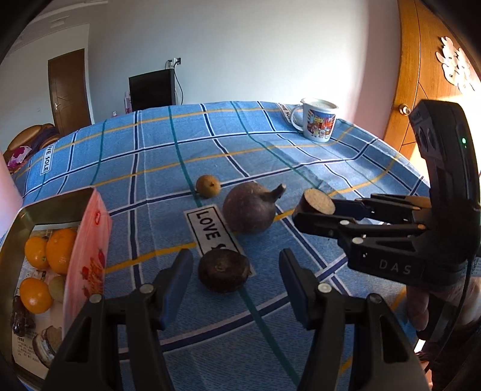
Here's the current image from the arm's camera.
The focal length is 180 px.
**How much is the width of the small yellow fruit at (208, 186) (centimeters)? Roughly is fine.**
3

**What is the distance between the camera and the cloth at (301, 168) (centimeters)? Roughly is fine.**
27

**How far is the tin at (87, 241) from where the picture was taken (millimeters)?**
110

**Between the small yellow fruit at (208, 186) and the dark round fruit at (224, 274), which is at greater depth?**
small yellow fruit

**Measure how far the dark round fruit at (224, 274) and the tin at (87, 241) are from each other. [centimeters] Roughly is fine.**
11

